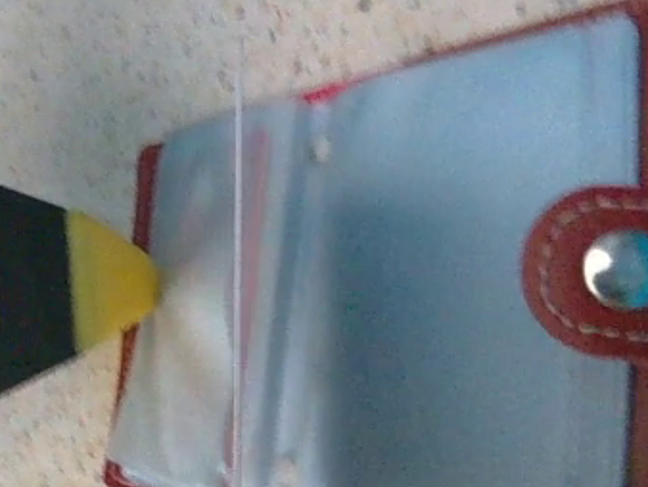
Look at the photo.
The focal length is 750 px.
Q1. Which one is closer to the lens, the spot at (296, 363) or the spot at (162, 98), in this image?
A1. The spot at (296, 363)

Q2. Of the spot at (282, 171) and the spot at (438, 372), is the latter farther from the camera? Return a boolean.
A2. False

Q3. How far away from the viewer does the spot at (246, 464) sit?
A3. 6.7 in

